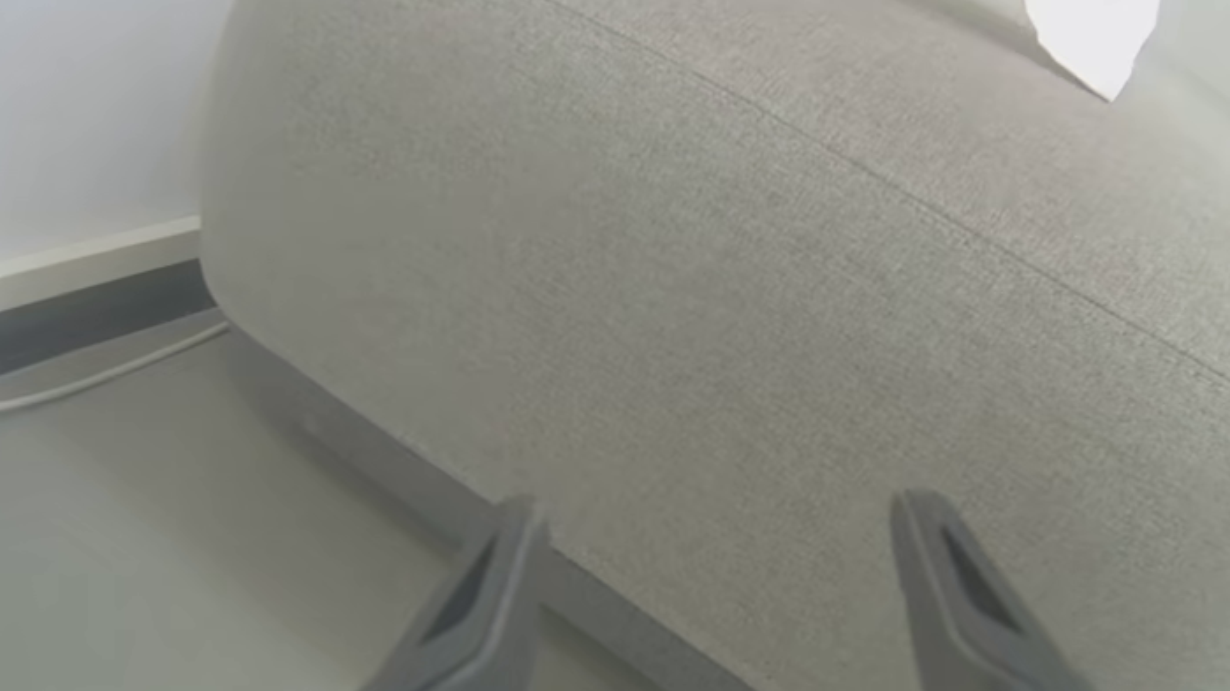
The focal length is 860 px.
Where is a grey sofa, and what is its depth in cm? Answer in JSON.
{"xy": [750, 243], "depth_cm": 31.5}
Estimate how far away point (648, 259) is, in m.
0.330
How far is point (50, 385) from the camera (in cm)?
52.5
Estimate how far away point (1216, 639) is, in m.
0.303
